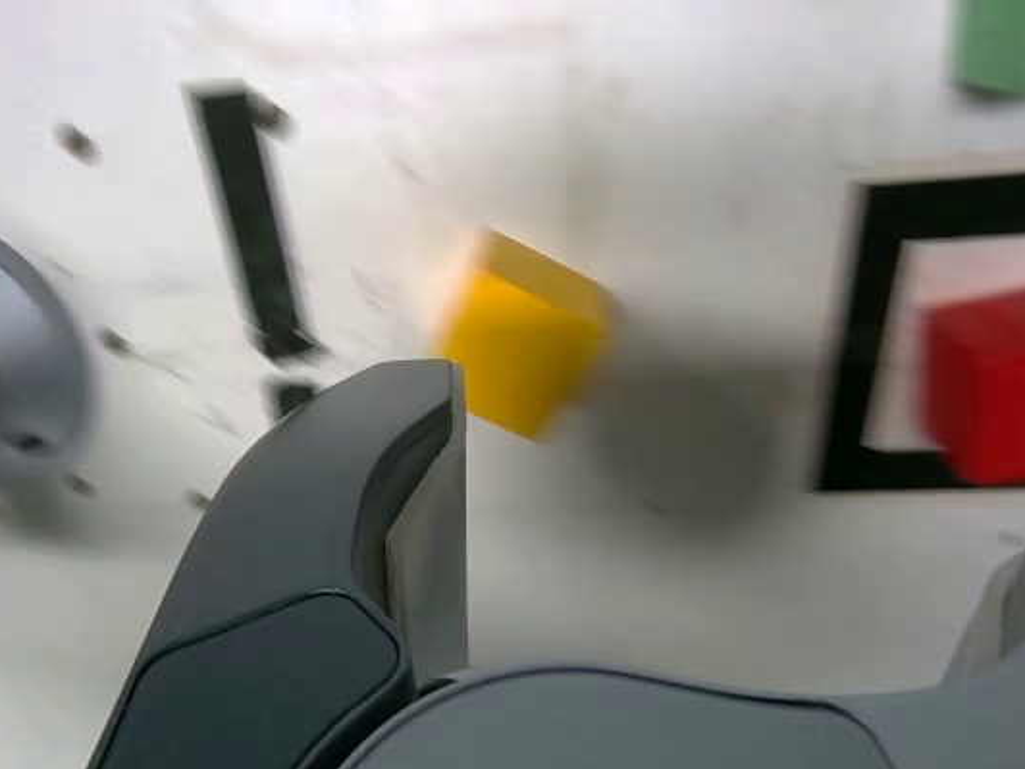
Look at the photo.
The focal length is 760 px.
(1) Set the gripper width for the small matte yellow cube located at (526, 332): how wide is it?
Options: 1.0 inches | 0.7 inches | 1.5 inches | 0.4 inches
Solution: 1.5 inches
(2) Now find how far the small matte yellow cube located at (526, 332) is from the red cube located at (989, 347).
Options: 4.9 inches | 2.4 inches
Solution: 4.9 inches
